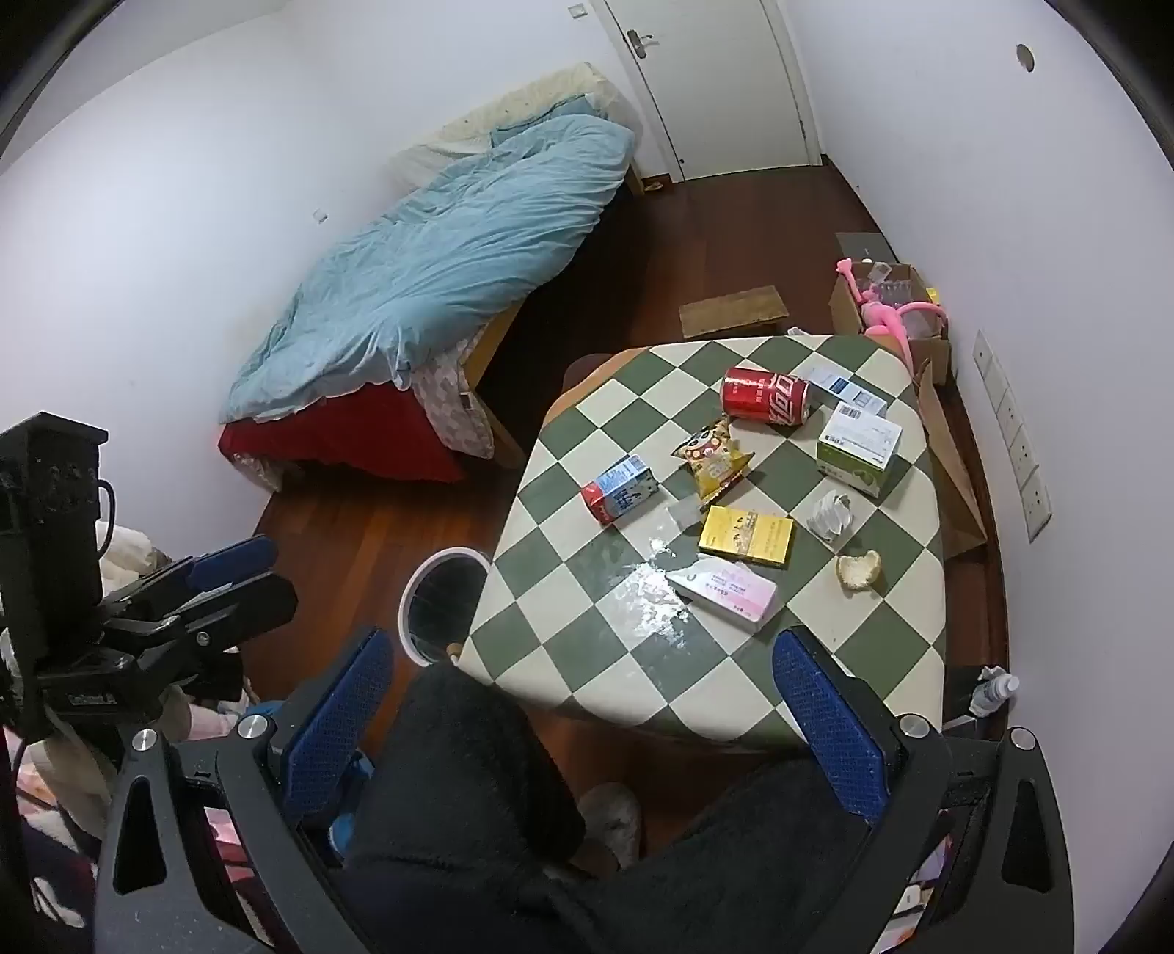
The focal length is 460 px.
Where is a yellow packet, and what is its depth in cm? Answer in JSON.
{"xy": [715, 459], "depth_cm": 51.6}
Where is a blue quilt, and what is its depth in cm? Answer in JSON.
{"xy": [503, 220], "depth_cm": 116.4}
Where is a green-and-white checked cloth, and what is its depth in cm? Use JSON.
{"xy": [580, 624], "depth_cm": 51.5}
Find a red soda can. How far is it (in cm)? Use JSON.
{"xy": [760, 395], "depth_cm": 51.8}
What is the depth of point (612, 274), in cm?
176.7
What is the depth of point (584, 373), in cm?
75.9
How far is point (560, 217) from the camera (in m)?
1.206
